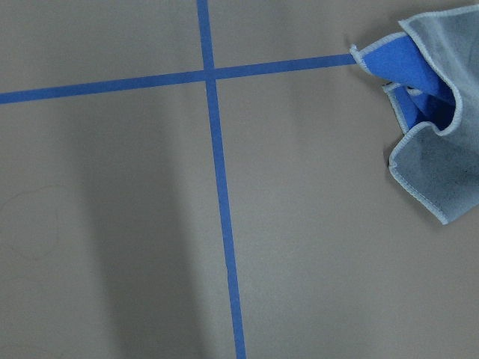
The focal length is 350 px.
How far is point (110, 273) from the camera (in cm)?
35.5
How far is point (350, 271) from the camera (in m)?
0.353
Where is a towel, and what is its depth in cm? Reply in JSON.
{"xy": [428, 61], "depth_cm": 27.7}
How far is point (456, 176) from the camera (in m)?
0.335
